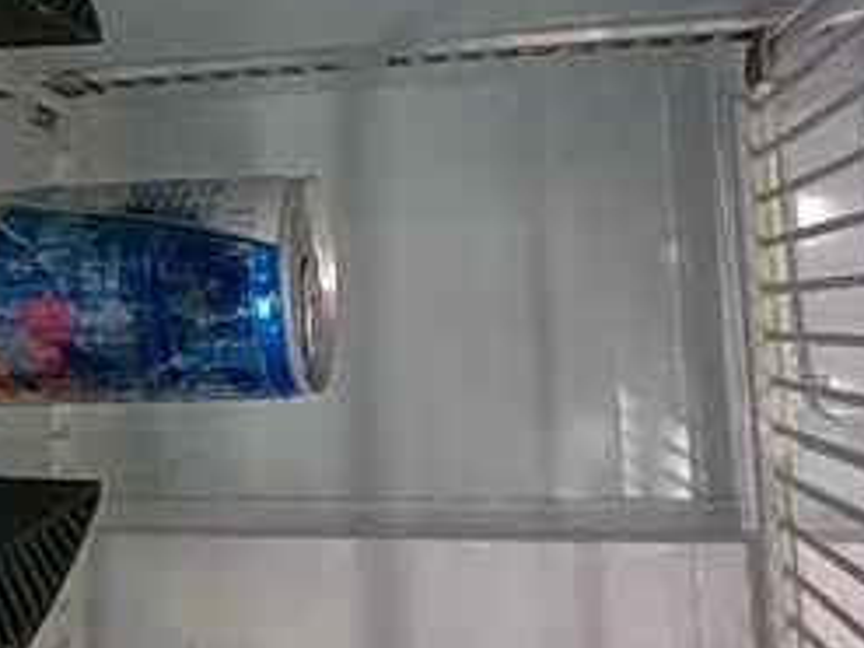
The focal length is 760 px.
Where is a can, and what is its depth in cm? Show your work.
Pixel: (110, 292)
Edges: (37, 191), (44, 401)
Apparent size = sqrt((44 - 37)^2 + (401 - 191)^2) = 210 px
Actual size ≈ 4.8 cm
Distance from the camera = focal length * actual size / apparent size = 760 * 4.8 / 210 = 17.4 cm
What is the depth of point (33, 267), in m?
0.162
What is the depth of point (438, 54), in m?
0.291
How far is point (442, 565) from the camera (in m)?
0.296
